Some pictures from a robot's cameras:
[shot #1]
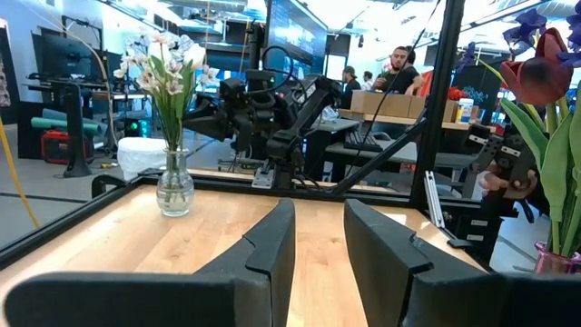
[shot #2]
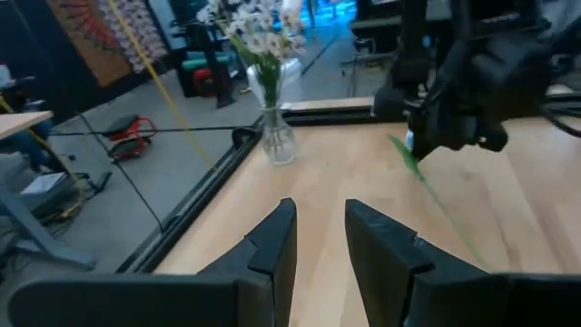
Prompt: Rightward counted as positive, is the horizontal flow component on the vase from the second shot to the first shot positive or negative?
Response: negative

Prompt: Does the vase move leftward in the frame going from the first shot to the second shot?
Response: no

